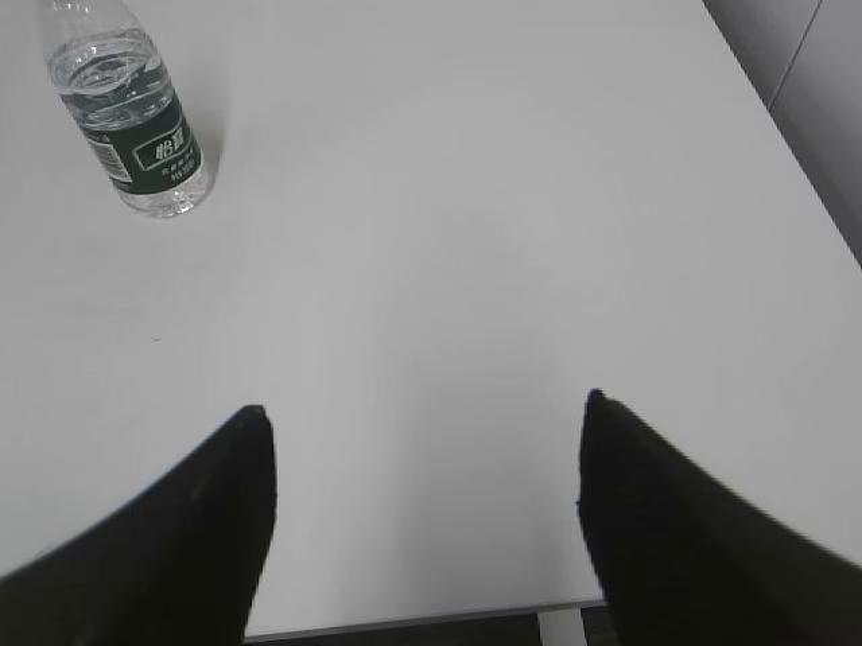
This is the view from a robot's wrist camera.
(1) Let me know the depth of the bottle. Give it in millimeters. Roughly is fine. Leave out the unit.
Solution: 381
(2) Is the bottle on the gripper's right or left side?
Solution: left
